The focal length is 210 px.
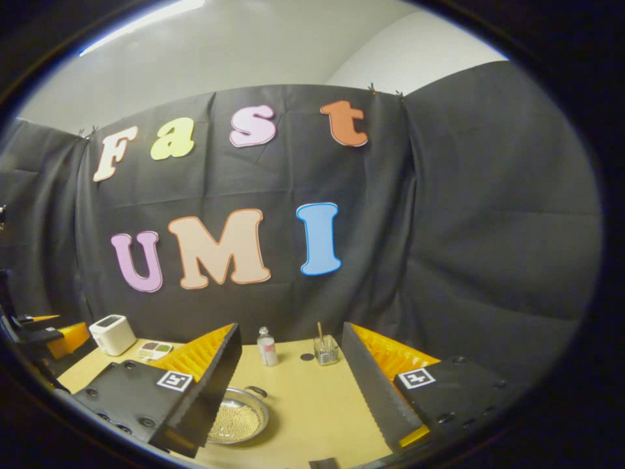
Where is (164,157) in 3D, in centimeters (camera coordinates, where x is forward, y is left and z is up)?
(62.0, 57.6, 35.4)

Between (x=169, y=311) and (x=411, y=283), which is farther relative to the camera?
(x=411, y=283)

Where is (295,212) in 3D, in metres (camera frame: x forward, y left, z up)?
(0.783, 0.064, 0.096)

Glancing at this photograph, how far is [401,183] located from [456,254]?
43.4cm

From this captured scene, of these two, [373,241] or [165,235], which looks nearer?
[165,235]

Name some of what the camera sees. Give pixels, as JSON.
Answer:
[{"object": "pot", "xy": [236, 420]}]

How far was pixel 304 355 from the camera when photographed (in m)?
0.70

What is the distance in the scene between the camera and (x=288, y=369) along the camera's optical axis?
1.989 ft

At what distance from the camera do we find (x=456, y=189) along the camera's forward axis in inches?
26.16

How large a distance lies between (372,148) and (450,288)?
2.466 ft

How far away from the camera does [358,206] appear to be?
2.801ft

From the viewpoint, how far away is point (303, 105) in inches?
30.53

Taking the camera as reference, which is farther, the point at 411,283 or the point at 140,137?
the point at 411,283

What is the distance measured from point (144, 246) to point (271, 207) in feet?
1.76

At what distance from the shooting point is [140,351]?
530 millimetres

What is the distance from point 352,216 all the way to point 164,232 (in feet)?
2.46

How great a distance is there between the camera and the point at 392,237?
0.90m

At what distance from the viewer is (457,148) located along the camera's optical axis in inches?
24.77
